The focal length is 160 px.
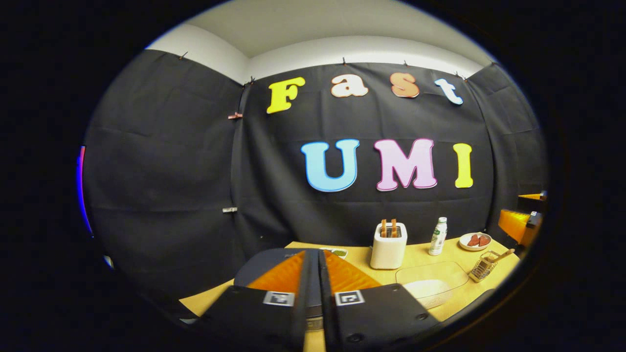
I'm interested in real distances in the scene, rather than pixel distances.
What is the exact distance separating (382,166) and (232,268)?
121.6cm

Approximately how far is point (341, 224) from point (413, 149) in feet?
2.10

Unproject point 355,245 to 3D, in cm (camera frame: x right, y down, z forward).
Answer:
(25.5, 44.7, 81.4)

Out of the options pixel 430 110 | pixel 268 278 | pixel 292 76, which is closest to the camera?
pixel 268 278

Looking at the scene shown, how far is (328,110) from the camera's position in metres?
0.90

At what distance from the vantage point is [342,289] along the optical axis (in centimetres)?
6.9

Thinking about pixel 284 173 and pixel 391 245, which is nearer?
pixel 391 245

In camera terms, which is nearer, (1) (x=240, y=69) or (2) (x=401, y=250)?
(2) (x=401, y=250)

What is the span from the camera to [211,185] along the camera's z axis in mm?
801

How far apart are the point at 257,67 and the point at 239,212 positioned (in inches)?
58.35

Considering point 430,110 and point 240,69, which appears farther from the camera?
point 240,69

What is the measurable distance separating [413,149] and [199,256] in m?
1.41

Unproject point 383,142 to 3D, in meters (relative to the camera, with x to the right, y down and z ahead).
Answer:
(0.400, -0.227, 0.798)

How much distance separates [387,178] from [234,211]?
982 millimetres

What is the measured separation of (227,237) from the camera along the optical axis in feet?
2.77

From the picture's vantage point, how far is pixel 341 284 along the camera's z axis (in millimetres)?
75

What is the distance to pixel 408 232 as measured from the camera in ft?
2.36

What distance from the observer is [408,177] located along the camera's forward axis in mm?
742

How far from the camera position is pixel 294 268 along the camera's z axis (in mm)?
103

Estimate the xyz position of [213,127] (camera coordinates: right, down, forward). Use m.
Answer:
(-0.642, -0.372, 0.826)

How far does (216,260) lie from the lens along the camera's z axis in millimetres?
715

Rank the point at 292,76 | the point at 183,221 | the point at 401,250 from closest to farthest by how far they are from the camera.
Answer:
the point at 401,250 < the point at 183,221 < the point at 292,76

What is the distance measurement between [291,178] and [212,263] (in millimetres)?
816
